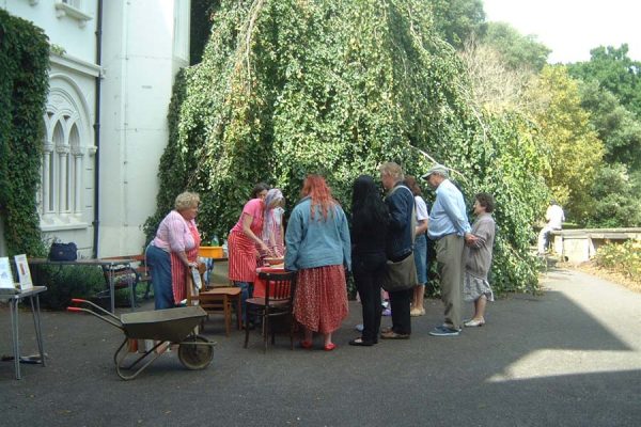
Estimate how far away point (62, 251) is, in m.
10.80
